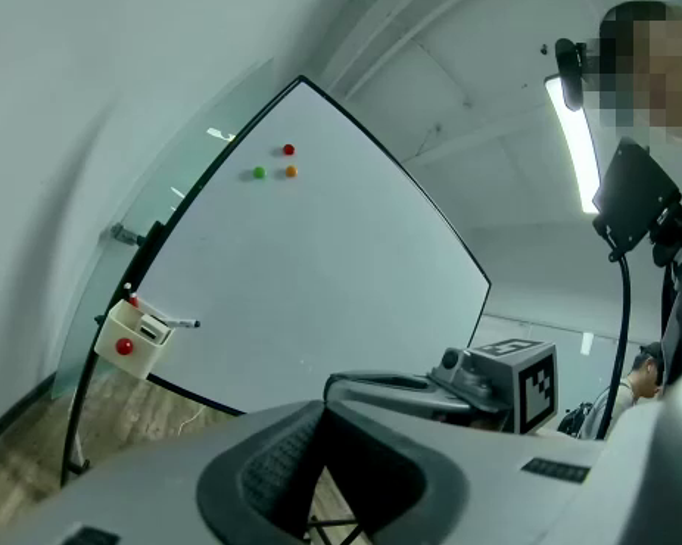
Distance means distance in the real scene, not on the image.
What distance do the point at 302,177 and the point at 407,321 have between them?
582mm

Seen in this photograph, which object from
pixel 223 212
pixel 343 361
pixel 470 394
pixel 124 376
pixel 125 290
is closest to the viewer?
pixel 470 394

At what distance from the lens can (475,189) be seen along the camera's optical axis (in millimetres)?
2895

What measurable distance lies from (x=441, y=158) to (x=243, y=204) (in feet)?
10.074

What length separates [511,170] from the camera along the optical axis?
2.358 metres

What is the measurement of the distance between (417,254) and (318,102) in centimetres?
60.3

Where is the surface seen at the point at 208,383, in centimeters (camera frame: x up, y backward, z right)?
(-27.4, -45.6, -32.8)

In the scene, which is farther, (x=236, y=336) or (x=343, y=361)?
(x=343, y=361)

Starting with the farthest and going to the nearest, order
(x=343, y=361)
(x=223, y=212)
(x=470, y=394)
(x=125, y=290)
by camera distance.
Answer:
(x=343, y=361)
(x=223, y=212)
(x=125, y=290)
(x=470, y=394)

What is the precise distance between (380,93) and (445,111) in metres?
0.834

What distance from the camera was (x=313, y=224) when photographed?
59.8cm

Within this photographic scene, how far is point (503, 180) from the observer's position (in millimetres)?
2550

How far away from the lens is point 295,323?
0.570 metres

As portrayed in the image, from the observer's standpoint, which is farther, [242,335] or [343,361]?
[343,361]

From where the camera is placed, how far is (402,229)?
756mm

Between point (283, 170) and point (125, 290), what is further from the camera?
point (283, 170)

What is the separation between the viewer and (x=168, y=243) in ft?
1.391

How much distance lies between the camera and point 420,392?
5.78 inches

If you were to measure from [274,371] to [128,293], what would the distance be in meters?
0.398

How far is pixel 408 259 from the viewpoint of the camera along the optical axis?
0.766m

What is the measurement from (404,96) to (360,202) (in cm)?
270.1

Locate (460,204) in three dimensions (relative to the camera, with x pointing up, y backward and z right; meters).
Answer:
(1.085, -3.240, 1.862)

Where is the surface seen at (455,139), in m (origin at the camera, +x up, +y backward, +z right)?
(1.645, -2.398, 1.414)
